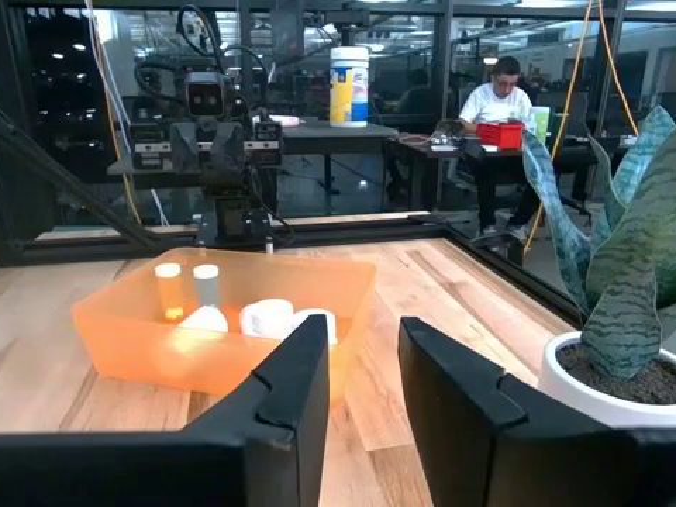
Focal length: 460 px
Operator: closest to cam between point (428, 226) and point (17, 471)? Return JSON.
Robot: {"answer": "point (17, 471)"}
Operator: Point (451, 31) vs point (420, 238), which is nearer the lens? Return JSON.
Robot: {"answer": "point (420, 238)"}
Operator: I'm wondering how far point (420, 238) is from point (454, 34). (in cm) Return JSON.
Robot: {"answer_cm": 335.1}
